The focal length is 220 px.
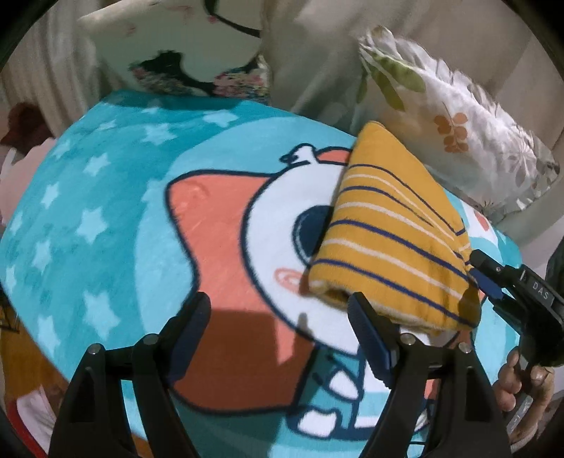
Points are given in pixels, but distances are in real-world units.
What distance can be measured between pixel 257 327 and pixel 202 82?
36.7cm

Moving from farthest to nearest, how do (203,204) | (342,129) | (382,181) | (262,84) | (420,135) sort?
(342,129), (262,84), (420,135), (203,204), (382,181)

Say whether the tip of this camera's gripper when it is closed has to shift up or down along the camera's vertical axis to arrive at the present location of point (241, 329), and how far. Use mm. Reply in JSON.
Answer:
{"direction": "down", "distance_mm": 53}

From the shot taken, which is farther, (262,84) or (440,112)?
(262,84)

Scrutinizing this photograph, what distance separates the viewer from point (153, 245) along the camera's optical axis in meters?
0.207

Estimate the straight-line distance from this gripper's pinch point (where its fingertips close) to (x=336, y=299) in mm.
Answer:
84

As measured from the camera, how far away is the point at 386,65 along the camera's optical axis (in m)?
0.203

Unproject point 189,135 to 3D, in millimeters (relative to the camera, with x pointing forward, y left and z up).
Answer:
(282, 135, 153)

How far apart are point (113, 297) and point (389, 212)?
29.4cm

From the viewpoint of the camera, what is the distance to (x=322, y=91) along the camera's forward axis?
0.329m

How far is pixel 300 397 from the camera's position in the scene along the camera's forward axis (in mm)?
165

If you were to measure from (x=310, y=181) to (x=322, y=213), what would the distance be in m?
0.048

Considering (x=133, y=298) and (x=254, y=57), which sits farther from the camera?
(x=254, y=57)

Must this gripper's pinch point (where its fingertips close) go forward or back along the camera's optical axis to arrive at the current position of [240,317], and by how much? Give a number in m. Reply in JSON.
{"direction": "forward", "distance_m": 0.061}

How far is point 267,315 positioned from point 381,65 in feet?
1.156

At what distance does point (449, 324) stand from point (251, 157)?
1.043 feet

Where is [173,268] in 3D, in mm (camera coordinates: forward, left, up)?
(201, 108, -34)

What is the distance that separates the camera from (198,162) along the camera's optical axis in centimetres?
26.1

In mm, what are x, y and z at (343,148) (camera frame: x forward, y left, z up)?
(316, -103, 140)

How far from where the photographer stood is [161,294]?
18.8 centimetres

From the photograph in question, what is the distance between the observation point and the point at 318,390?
0.170 m

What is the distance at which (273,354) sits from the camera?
0.181 metres

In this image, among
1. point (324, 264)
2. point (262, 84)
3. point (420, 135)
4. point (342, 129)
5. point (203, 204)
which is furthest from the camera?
point (342, 129)

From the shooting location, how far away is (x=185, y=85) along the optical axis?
280 mm

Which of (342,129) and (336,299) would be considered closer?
(336,299)

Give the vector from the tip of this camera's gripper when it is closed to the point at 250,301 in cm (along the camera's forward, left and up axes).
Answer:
(6.9, 2.7, -2.7)
